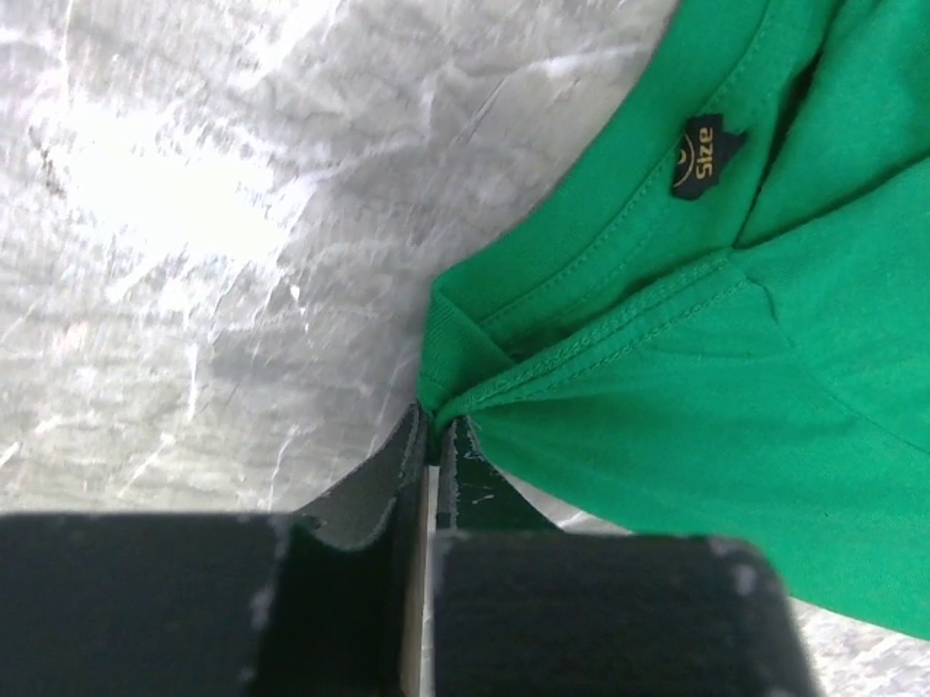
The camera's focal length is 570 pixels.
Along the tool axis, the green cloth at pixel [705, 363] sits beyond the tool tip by 0.014 meters.
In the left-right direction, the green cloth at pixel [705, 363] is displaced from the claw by 0.071 meters right.
